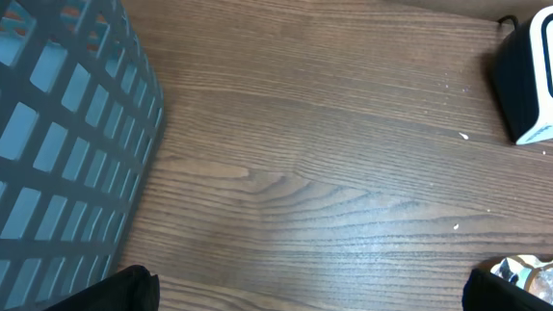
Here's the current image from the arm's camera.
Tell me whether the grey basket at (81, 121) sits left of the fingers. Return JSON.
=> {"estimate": true}
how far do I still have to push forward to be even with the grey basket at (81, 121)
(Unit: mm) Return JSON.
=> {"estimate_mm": 110}
